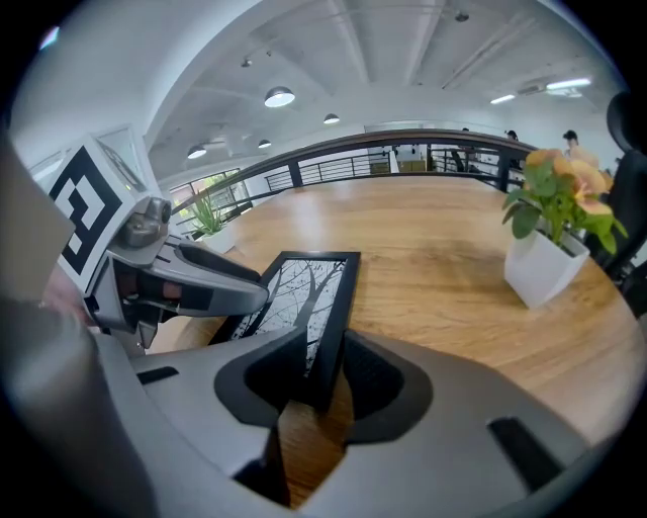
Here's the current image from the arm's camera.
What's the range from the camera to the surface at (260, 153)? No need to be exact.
491 centimetres.

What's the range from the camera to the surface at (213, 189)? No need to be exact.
116 centimetres.

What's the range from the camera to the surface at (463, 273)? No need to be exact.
13 centimetres.

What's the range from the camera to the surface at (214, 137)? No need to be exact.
318 centimetres.

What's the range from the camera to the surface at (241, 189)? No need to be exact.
520 centimetres.

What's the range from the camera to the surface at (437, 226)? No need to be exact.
22 centimetres.

